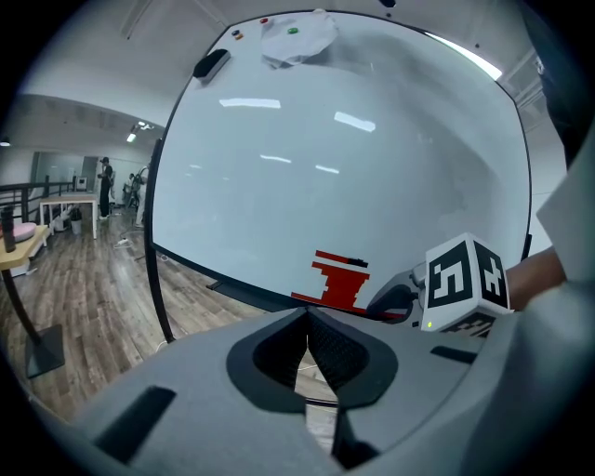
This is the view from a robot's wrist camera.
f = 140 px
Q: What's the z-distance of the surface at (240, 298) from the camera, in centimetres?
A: That's 23.5 cm.
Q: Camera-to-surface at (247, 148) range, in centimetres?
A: About 23.0 cm from the camera.
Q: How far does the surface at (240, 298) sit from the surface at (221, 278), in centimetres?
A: Around 7.6 cm, point to point.
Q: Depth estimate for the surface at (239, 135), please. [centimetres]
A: The camera is 22.8 cm from the surface at (239, 135).
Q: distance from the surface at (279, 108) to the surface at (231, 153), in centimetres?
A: My estimate is 12.9 cm.
